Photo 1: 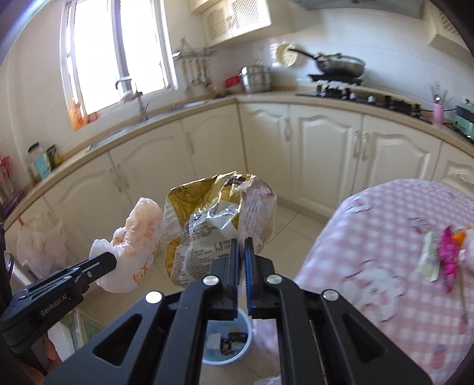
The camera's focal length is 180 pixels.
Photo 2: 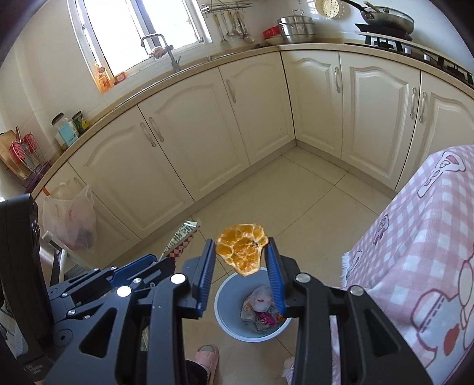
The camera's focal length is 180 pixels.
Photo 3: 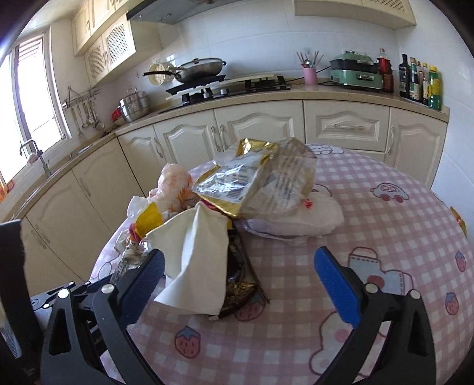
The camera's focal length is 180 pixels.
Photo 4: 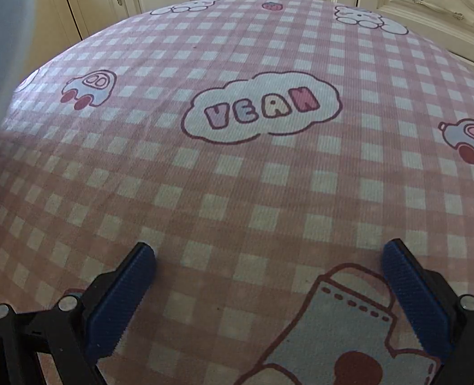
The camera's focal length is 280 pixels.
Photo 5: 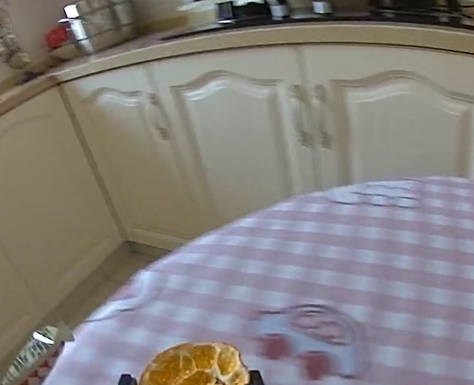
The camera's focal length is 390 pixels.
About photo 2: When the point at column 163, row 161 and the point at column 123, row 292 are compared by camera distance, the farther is the point at column 163, row 161.
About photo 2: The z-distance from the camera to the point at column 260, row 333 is 55 cm.
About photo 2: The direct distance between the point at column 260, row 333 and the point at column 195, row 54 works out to 171 cm.
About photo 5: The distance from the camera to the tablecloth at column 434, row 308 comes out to 19 cm.
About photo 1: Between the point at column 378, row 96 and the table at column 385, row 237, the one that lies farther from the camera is the point at column 378, row 96.
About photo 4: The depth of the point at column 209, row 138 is 15 cm.
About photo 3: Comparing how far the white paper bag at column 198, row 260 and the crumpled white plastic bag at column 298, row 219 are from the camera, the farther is the crumpled white plastic bag.
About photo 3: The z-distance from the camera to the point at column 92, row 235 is 90 cm.
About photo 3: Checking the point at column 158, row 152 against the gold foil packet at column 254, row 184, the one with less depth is the gold foil packet at column 254, row 184.
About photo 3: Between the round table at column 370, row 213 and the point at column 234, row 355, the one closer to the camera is the point at column 234, row 355.
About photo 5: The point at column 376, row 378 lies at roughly 17 cm from the camera.
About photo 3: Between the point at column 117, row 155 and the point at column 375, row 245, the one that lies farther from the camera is the point at column 117, row 155.
